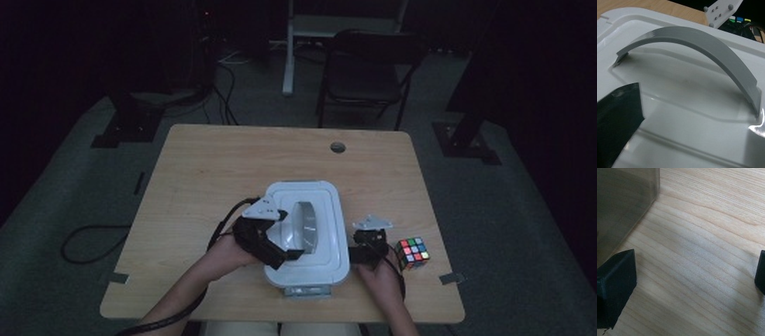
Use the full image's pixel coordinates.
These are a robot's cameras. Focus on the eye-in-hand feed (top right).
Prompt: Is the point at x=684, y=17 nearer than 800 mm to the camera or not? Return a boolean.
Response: True

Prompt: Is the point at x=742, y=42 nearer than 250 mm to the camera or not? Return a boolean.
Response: True

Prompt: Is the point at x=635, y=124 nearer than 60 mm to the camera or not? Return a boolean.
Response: False

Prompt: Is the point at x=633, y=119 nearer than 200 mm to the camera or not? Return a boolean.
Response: True

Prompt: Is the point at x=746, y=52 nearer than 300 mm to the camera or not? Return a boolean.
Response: True

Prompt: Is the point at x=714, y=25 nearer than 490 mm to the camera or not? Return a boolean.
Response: True

